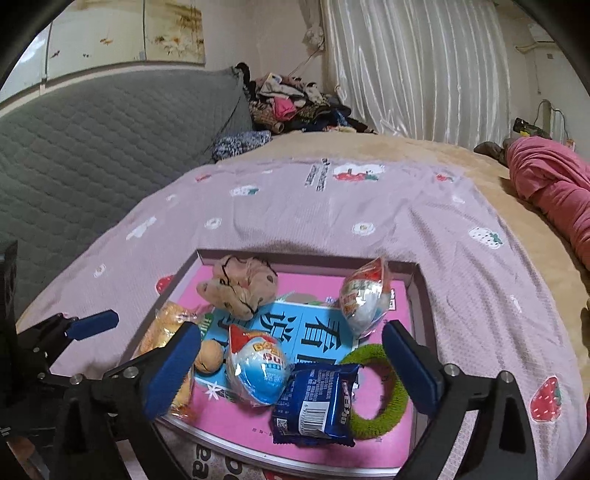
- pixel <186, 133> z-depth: 85 cm
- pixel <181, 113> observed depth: 80 cm
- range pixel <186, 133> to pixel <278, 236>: 87 cm
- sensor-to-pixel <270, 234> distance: 36 cm
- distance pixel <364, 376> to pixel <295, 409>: 8 cm
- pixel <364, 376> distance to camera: 18 cm
